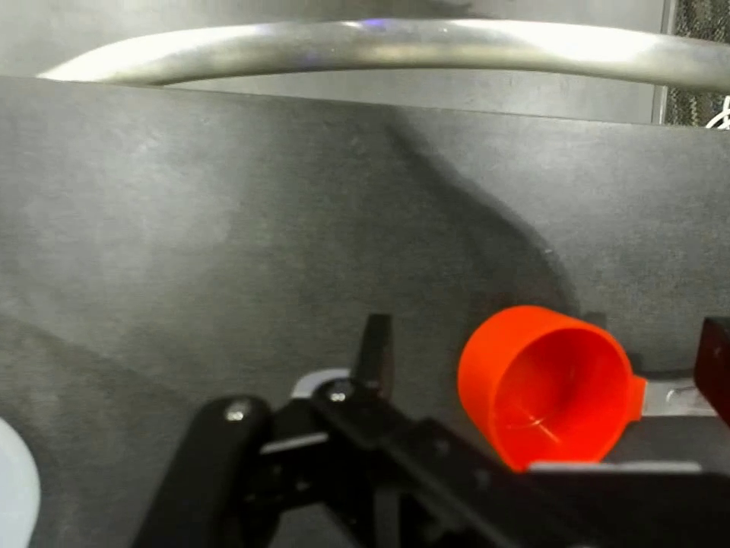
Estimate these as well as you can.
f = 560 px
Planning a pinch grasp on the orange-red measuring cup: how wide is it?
5.3 centimetres
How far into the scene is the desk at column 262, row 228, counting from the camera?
21.1 centimetres
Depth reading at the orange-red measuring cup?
21.3 centimetres
